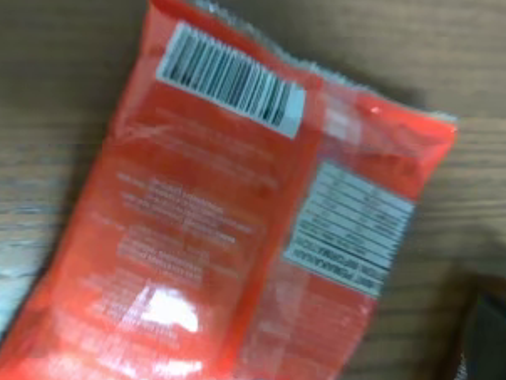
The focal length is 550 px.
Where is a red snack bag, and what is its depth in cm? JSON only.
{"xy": [196, 313], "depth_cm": 14.7}
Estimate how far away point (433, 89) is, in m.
0.21
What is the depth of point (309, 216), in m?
0.16
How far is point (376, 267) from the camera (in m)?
0.16
